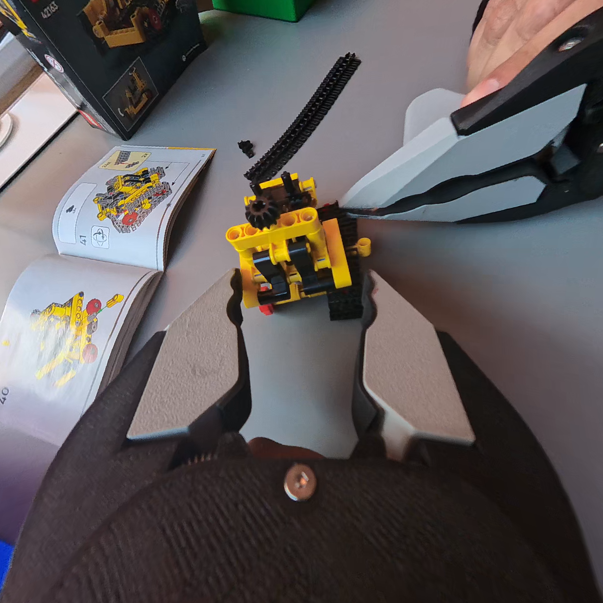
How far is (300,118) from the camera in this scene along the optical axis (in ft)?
0.719

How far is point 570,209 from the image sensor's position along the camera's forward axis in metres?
0.161

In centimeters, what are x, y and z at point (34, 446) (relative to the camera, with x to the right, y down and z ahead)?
(-16.5, 8.9, 17.0)

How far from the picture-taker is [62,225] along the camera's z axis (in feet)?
0.685

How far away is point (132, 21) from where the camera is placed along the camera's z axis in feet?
0.699

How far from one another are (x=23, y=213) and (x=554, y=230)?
415 mm

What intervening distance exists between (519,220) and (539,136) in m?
0.069

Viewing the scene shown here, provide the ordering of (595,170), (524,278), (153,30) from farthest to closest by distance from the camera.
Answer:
(153,30)
(524,278)
(595,170)

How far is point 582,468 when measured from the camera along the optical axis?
0.122 metres

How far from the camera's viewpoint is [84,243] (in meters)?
0.207

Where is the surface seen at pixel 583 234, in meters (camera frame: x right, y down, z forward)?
(0.167, -0.040, 0.155)

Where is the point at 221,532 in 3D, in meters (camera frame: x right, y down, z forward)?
(-0.013, 0.037, 0.045)

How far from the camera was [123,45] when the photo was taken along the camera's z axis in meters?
0.216

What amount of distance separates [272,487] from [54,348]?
20.0 cm

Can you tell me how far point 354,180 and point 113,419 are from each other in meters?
0.195

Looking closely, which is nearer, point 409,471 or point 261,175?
point 409,471

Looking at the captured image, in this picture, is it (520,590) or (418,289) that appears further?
(418,289)

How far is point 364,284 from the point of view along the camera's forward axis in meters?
0.124

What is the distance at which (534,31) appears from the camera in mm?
109

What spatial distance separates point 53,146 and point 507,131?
38.3 cm

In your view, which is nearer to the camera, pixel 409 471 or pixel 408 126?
pixel 409 471

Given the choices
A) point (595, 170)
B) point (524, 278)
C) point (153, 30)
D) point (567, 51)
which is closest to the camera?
point (567, 51)

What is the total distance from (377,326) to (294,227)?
5.1 cm
